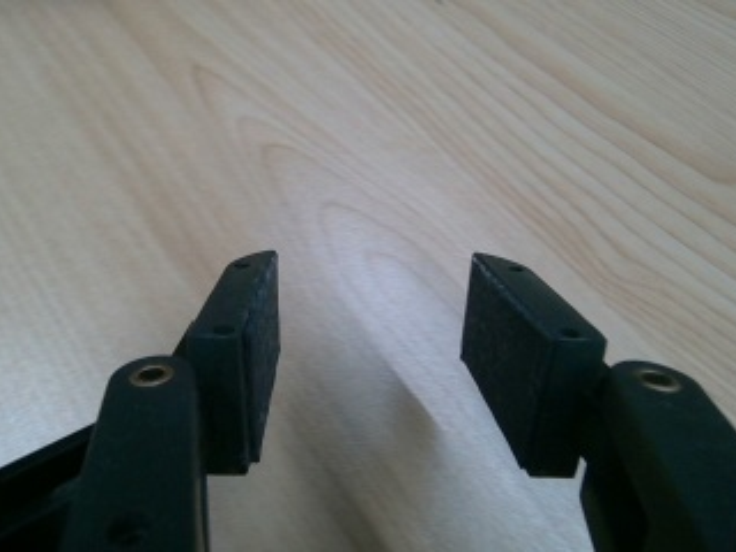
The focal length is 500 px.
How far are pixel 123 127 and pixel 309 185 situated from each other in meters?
0.063

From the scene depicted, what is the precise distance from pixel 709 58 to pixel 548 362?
0.691 ft

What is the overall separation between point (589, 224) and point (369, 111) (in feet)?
0.264

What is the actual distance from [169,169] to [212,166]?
13 mm

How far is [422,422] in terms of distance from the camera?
0.392ft

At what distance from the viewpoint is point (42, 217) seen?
0.133 metres

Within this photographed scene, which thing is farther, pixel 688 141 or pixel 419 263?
pixel 688 141

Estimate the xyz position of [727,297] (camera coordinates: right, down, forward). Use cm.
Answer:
(10.4, 0.6, 15.2)

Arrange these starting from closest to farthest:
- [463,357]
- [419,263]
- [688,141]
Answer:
[463,357]
[419,263]
[688,141]

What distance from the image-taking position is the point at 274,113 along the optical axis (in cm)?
16.6

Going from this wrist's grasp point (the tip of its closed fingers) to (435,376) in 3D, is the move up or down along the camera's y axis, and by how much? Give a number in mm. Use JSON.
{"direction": "down", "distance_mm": 18}

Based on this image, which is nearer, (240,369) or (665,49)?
(240,369)

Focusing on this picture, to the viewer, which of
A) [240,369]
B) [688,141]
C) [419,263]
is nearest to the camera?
[240,369]

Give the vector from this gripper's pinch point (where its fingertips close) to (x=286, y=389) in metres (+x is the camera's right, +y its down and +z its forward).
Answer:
(-0.020, 0.021, 0.006)

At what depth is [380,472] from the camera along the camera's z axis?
0.369ft

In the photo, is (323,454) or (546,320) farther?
(323,454)

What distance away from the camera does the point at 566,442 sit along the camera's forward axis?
0.250 feet

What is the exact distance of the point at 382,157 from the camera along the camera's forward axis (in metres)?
0.162

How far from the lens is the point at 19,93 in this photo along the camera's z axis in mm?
156

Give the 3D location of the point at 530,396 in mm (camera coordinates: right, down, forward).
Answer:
(24, 18, 76)

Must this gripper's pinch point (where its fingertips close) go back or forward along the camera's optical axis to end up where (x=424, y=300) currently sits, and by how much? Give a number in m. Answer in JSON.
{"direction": "forward", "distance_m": 0.024}

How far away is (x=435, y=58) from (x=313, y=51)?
46 mm

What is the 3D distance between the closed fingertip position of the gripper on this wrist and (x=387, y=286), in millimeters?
25

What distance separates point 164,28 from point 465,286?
146mm

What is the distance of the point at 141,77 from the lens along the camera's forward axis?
16.6 centimetres

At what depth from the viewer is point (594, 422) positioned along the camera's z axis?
0.236ft

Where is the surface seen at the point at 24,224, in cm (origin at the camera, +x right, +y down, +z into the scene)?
(-9.5, -1.4, 13.1)
